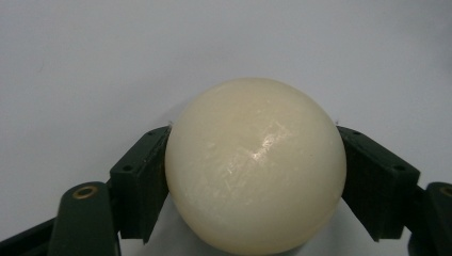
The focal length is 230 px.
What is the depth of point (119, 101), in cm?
12.8
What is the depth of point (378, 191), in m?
0.070
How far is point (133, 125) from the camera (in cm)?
12.2
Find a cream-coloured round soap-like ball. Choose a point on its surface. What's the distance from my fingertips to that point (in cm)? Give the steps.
Where the fingertips would meet: pixel (245, 143), depth ≈ 11.4 cm
Cream-coloured round soap-like ball: pixel (255, 157), depth ≈ 7.0 cm
Ahead = object depth - fingertip depth = 7.0 - 11.4 = -4.4 cm
Right of the fingertips ≈ -0.1 cm
Down from the fingertips ≈ 0.1 cm
Straight-line distance = √(ahead² + right² + down²) = √((-4.4)² + (-0.1)² + 0.1²) = 4.4 cm
